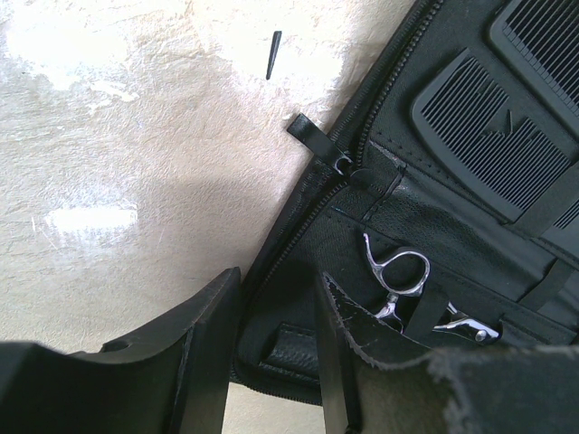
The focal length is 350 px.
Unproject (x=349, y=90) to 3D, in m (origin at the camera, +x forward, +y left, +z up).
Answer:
(0.136, -0.021, 0.050)

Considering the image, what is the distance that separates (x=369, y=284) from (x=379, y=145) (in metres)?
0.063

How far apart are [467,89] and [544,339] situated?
0.168 meters

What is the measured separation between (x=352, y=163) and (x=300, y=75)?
0.038m

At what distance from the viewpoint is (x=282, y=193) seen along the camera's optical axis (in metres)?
0.143

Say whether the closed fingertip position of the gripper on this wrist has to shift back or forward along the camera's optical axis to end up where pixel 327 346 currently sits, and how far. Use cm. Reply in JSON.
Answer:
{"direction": "back", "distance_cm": 5.5}

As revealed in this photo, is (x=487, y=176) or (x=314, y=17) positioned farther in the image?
(x=487, y=176)

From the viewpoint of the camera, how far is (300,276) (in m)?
0.150

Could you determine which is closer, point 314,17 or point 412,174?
point 314,17

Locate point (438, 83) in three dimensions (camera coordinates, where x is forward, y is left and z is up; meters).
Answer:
(0.126, -0.052, 0.049)

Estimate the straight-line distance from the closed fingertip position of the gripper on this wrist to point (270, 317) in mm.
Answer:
20

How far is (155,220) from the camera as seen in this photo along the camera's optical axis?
0.134 metres

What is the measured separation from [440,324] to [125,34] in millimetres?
182

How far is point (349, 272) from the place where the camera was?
157 mm

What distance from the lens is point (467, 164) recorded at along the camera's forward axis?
0.471ft

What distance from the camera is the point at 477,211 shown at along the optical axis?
160 millimetres

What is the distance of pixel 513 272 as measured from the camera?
184 mm

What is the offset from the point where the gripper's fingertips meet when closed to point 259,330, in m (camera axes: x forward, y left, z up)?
(0.008, 0.008, -0.025)

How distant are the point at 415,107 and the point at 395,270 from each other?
0.236 ft

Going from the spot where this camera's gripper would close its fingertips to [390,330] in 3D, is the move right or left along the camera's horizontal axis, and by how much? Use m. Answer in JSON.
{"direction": "right", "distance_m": 0.031}

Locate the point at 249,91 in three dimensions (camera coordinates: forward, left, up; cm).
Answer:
(12.7, 1.7, 4.6)

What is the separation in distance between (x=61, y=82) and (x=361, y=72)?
103 millimetres

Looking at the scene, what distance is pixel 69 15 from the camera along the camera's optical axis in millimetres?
106

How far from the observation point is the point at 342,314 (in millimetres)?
96

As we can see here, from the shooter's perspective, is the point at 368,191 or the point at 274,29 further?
the point at 368,191
